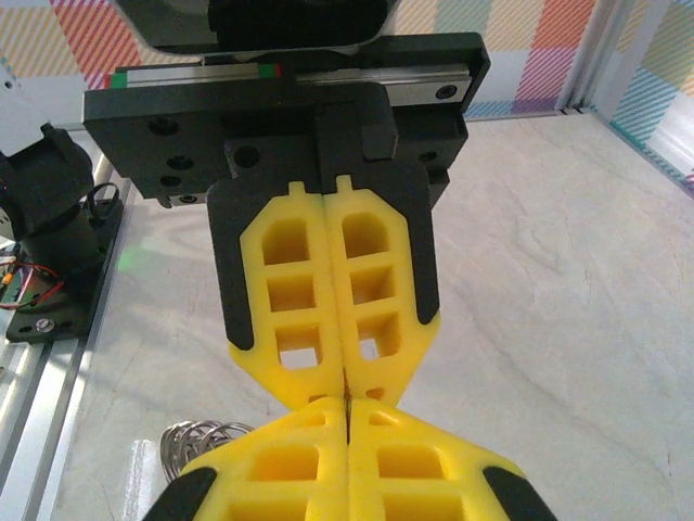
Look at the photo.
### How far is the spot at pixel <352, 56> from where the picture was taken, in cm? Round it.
11 centimetres

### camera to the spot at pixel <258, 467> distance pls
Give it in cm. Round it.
7 centimetres

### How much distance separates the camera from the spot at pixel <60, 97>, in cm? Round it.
62 centimetres

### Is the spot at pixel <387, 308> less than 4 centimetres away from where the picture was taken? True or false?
false

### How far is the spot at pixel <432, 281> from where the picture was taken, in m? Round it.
0.10 metres

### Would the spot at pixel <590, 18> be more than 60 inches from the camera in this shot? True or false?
false

